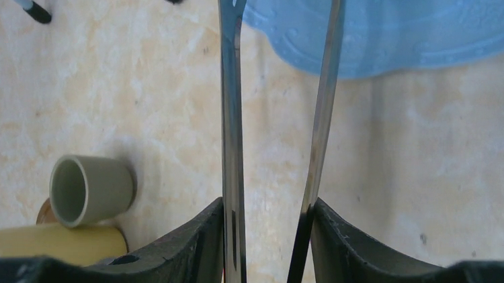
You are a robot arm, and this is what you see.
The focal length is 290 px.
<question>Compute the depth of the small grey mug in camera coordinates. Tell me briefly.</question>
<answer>Close to 0.250 m.</answer>
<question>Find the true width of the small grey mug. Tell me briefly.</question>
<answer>The small grey mug: about 0.076 m.</answer>
